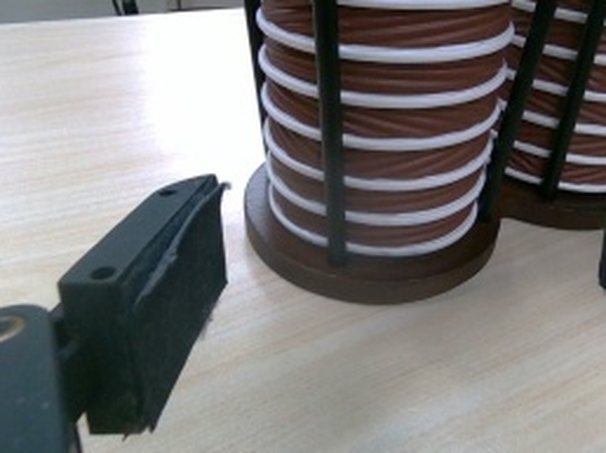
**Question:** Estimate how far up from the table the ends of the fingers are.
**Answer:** The drop is 67 mm.

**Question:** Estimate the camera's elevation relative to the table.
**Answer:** It's 131 mm up.

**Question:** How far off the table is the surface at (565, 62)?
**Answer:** Its height is 70 mm.

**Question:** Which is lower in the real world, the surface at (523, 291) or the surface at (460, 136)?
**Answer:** It's the surface at (523, 291).

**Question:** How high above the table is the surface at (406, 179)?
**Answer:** It's 45 mm up.

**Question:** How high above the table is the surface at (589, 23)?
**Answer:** Its height is 87 mm.

